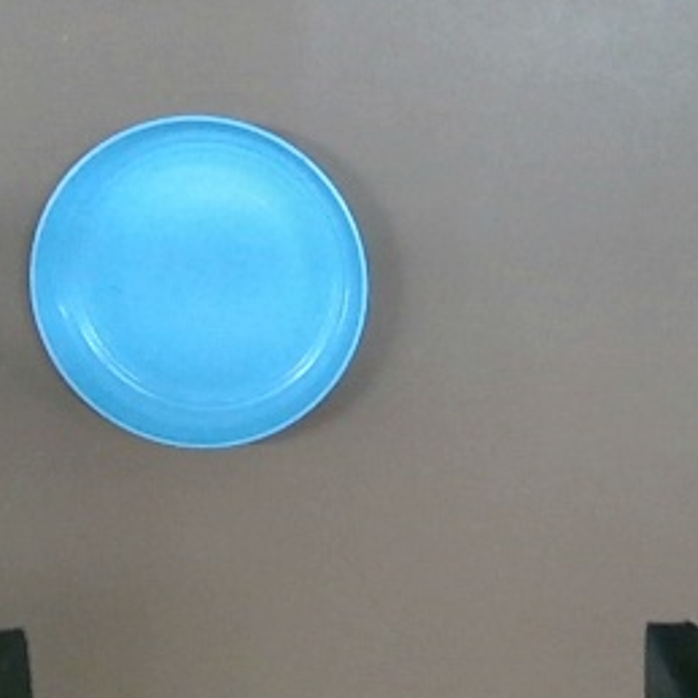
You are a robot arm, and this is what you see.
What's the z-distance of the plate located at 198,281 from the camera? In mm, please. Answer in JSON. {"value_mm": 627}
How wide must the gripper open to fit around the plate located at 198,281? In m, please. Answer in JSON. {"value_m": 0.200}
